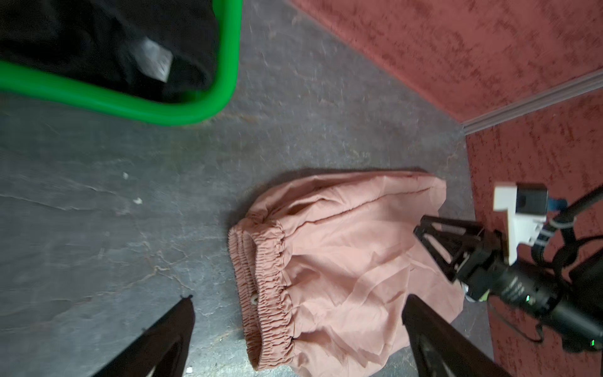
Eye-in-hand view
<question>Depth of the black shorts @ (97,39) from the viewer in inches? A rough figure will do.</question>
<answer>Roughly 7 inches</answer>
<question>Tell me the distance between the camera and the spot at pixel (406,334). In inches, please. A rough figure will do.</question>
<answer>Roughly 16 inches</answer>
<question>What depth would a depth sensor at the camera report for the spot at pixel (525,304) in inches? A rough figure will do.</question>
<answer>Roughly 10 inches</answer>
<question>Can you tell me whether the spot at pixel (243,117) or the spot at pixel (250,320) is closer to the camera?</question>
<answer>The spot at pixel (250,320)</answer>
<question>Less than 9 inches between the lens and the spot at pixel (391,80)? Yes or no?</question>
<answer>No</answer>
